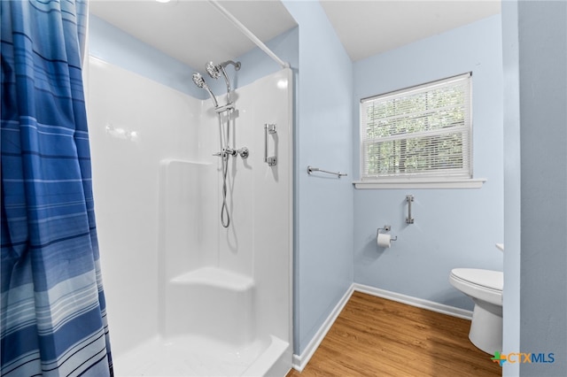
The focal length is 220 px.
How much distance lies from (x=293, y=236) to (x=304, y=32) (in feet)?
4.24

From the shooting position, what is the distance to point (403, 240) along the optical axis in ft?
6.56

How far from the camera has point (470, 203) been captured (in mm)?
1751

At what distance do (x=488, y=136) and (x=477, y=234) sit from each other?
2.56ft

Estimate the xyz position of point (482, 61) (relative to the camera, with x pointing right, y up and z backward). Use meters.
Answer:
(1.59, 1.02, -1.72)

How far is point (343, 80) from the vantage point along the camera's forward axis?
2.01 metres

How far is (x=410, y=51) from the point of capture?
199 cm

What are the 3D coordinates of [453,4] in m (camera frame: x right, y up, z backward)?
(1.26, 1.37, -1.60)

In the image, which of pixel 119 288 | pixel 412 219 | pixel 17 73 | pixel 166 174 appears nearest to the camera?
pixel 17 73

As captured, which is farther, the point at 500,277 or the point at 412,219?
the point at 412,219

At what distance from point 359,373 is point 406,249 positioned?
115 centimetres

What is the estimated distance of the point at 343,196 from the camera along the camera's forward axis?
6.56ft

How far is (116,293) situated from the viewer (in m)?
1.27

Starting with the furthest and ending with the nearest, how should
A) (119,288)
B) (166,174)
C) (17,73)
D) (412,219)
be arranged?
(412,219) → (166,174) → (119,288) → (17,73)

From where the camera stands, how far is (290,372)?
4.02ft

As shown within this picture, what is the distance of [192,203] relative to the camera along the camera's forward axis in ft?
5.56

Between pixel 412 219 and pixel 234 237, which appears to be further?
pixel 412 219

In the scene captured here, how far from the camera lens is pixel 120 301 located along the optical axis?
1.28 m

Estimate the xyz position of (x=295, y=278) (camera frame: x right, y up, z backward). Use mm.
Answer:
(71, -532, -1274)

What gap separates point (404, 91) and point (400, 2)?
2.28 feet

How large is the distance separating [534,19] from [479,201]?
168cm

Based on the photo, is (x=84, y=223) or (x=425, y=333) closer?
(x=84, y=223)

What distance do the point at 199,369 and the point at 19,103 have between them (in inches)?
56.7
